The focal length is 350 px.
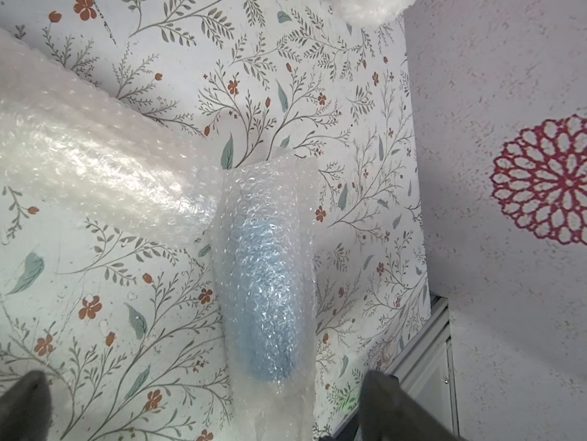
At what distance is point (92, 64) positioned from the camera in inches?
8.28

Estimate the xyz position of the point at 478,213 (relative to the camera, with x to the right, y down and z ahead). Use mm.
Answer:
(296, -15, 673)

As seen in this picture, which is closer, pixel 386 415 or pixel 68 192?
pixel 386 415

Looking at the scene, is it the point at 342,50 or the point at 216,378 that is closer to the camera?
the point at 216,378

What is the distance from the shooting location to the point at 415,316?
622 mm

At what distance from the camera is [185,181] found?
207mm

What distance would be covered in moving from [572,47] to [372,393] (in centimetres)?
60.8

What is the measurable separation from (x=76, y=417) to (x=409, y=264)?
1.604ft

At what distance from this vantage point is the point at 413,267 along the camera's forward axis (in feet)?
1.977

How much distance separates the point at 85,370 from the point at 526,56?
65.9cm

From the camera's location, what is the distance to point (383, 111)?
505mm

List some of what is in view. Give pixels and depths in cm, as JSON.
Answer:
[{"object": "vase", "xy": [260, 293], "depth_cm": 30.9}]

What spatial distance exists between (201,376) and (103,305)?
115 mm

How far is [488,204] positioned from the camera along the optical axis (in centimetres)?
66.1

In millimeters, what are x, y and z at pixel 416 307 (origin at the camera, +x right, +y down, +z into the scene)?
(181, 125, 622)

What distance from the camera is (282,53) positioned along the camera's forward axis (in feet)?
1.149

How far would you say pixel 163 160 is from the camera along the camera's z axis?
196mm

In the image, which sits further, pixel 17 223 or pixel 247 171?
pixel 247 171
